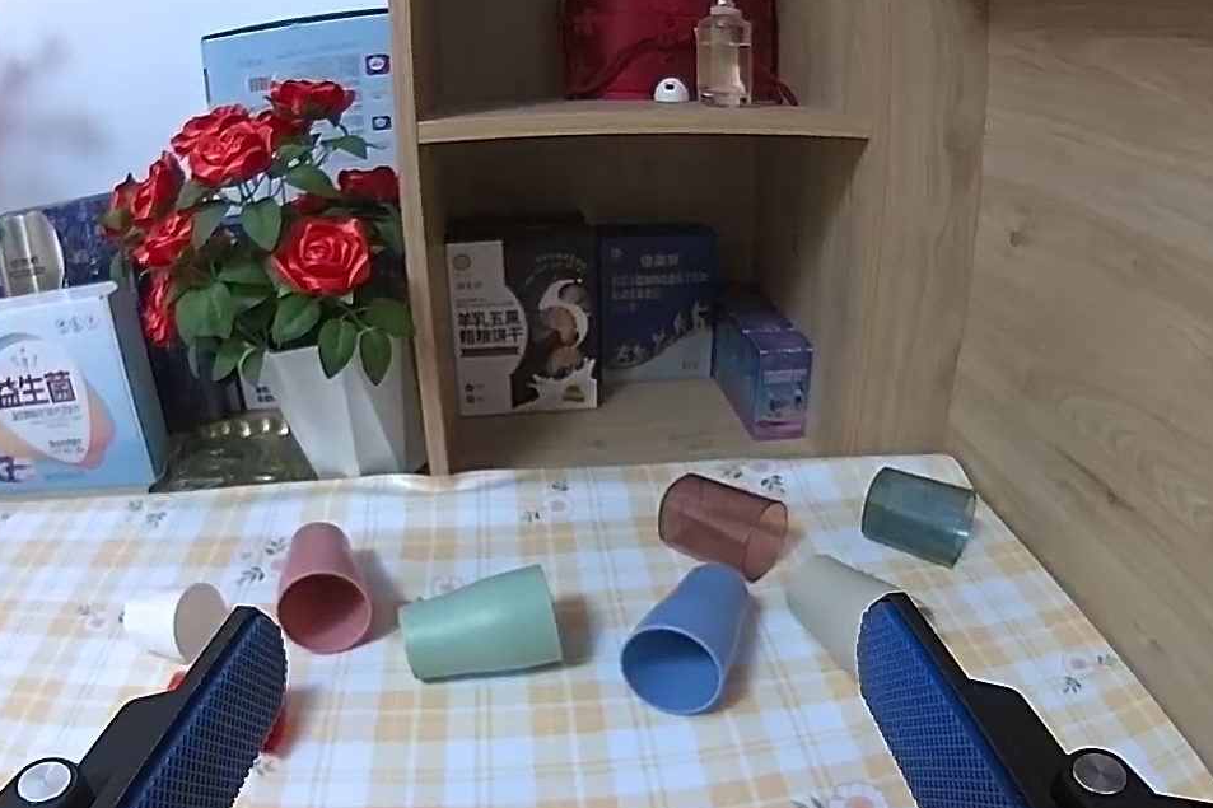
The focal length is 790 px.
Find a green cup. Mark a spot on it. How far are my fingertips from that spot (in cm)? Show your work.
Where the fingertips would meet: pixel (570, 627), depth ≈ 12.9 cm
Green cup: pixel (495, 624), depth ≈ 51.5 cm
Ahead = object depth - fingertip depth = 51.5 - 12.9 = 38.6 cm
Right of the fingertips ≈ -4.7 cm
Down from the fingertips ≈ 10.7 cm
Total distance = sqrt(ahead^2 + right^2 + down^2) = sqrt(38.6^2 + (-4.7)^2 + 10.7^2) = 40.3 cm
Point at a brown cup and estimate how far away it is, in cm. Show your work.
Pixel: (714, 521)
Edge pixels: (660, 506), (782, 546)
Apparent span = sqrt((782 - 660)^2 + (546 - 506)^2) = 128 px
Actual span ≈ 10.8 cm
Distance = focal length * actual span / apparent span = 790 * 10.8 / 128 = 66.7 cm
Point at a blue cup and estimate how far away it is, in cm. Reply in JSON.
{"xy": [693, 619], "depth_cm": 49.1}
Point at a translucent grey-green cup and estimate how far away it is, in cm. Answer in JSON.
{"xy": [919, 515], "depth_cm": 62.7}
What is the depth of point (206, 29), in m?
0.885
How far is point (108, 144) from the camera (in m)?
0.934
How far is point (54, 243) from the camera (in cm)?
81.6
